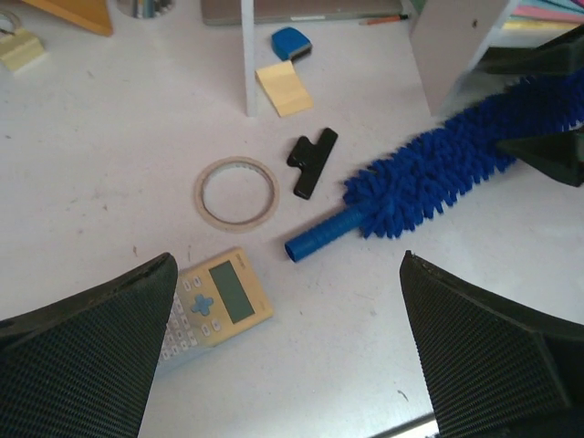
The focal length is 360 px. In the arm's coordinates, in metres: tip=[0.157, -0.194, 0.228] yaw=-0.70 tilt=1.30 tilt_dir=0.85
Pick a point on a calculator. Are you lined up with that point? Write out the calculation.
Calculator: at (220, 301)
Spot straight below the gripper: (270, 330)
Error right in the image ≈ -0.049 m
Error up in the image ≈ 0.024 m
Image right, in the arm's axes = (cos(yaw), sin(yaw)) = (cos(-0.70), sin(-0.70)) = (0.765, -0.644)
Image up, in the arm's axes = (-sin(yaw), cos(yaw)) = (0.644, 0.765)
Move = error right * image right + error up * image up = -0.049 * (0.765, -0.644) + 0.024 * (0.644, 0.765) = (-0.022, 0.050) m
New position = tip + move = (0.157, -0.194) + (-0.022, 0.050) = (0.135, -0.144) m
Distance to move = sqrt((-0.022)^2 + 0.050^2) = 0.055 m
Lined up (within 0.02 m)? 0.055 >= 0.02, so no
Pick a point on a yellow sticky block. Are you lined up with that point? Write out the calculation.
Yellow sticky block: at (280, 82)
Spot straight below the gripper: (270, 330)
Error right in the image ≈ 0.006 m
Error up in the image ≈ 0.311 m
Image right, in the arm's axes = (cos(yaw), sin(yaw)) = (cos(-0.70), sin(-0.70)) = (0.765, -0.644)
Image up, in the arm's axes = (-sin(yaw), cos(yaw)) = (0.644, 0.765)
Move = error right * image right + error up * image up = 0.006 * (0.765, -0.644) + 0.311 * (0.644, 0.765) = (0.205, 0.234) m
New position = tip + move = (0.157, -0.194) + (0.205, 0.234) = (0.362, 0.040) m
Distance to move = sqrt(0.205^2 + 0.234^2) = 0.311 m
Lined up (within 0.02 m)? 0.311 >= 0.02, so no
